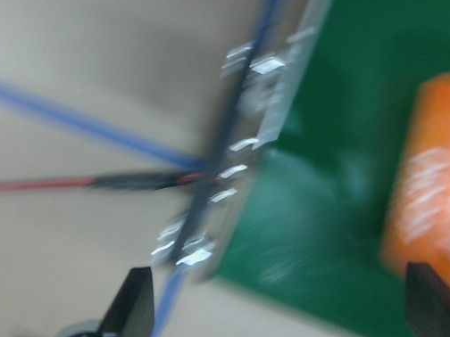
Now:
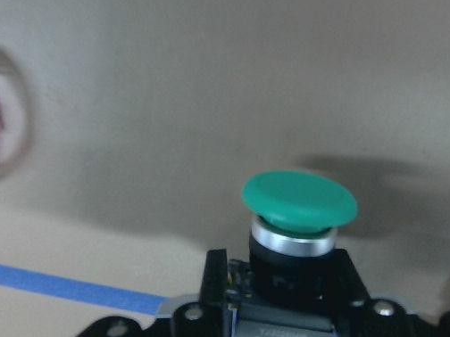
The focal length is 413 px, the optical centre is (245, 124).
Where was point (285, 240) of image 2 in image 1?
out of view
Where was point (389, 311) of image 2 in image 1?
on the gripper
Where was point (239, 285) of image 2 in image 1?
moved
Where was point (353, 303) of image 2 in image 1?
on the gripper
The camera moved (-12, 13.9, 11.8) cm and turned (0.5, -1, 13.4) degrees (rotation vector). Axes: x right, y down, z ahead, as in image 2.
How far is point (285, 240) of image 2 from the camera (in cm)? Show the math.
Same point in image 1: out of view, so can't triangulate
Estimated depth: about 13.6 cm
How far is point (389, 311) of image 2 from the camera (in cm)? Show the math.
Same point in image 1: it moves with the camera, so can't triangulate
Estimated depth: about 11.0 cm
